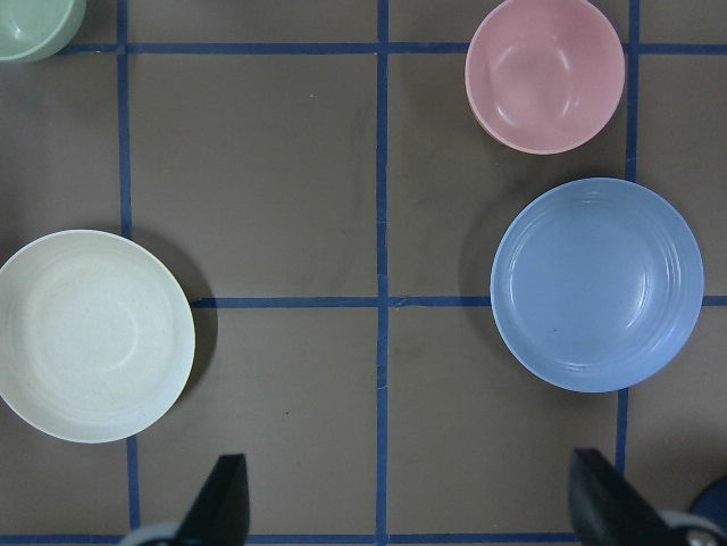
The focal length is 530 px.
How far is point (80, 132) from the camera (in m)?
0.501
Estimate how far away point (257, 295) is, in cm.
51.3
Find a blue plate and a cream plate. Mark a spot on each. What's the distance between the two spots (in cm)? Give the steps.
Blue plate: pixel (599, 283), depth ~ 51.1 cm
Cream plate: pixel (92, 336), depth ~ 50.9 cm
Offset in the image plane ~ 49.2 cm
Depth offset = 51.1 - 50.9 = 0.2 cm
Straight-line distance = sqrt(offset in the image plane**2 + depth offset**2) = sqrt(49.2**2 + 0.2**2) = 49.2 cm
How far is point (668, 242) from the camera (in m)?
0.497
